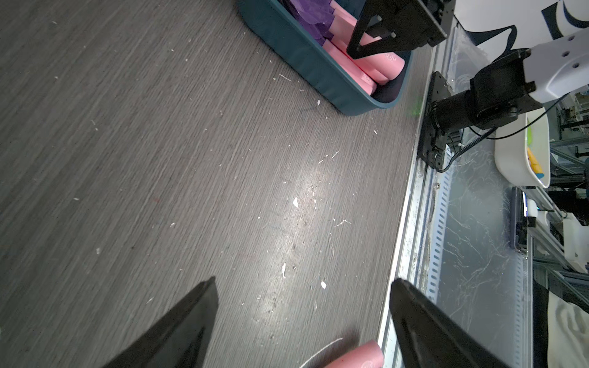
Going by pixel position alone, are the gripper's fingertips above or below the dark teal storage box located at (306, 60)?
below
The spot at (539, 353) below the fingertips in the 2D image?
yes
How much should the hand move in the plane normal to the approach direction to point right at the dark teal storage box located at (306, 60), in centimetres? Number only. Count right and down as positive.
0.8, -9.3
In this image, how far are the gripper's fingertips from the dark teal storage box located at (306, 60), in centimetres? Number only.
23.5
